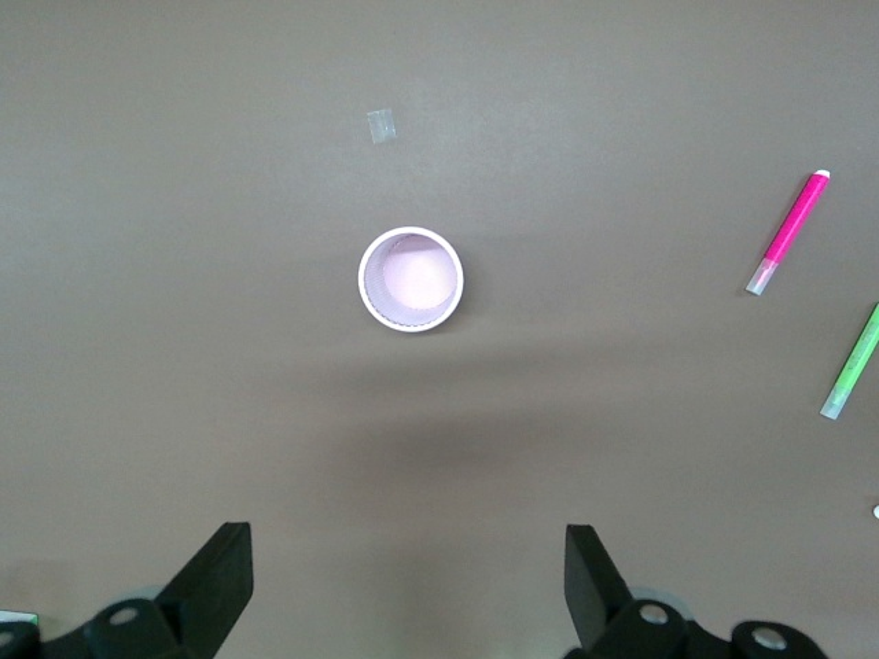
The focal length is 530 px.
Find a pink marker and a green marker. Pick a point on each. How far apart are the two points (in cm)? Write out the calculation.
Pink marker: at (819, 179), depth ≈ 51.3 cm
Green marker: at (853, 371), depth ≈ 54.4 cm
Difference in the image plane ≈ 19.8 cm
Depth difference = 54.4 − 51.3 = 3.1 cm
Total distance = √(difference in the image plane² + depth difference²) = √(19.8² + 3.1²) = 20.0 cm
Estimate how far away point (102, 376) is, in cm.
58.7
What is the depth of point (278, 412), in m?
0.59
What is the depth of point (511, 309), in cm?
55.5
